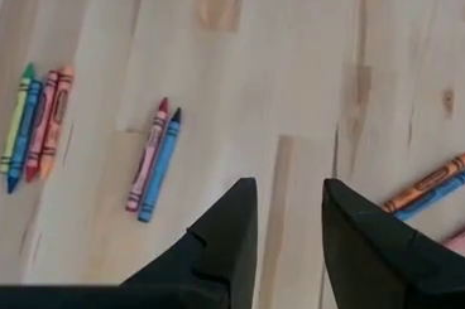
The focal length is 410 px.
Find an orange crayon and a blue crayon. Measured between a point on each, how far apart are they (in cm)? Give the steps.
Orange crayon: pixel (67, 72), depth ≈ 33.6 cm
Blue crayon: pixel (168, 143), depth ≈ 31.8 cm
Difference in the image plane ≈ 10.5 cm
Depth difference = 33.6 − 31.8 = 1.8 cm
Distance = √(difference in the image plane² + depth difference²) = √(10.5² + 1.8²) = 10.7 cm
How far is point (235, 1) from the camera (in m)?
0.345
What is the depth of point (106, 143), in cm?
32.6
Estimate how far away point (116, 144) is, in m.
0.325
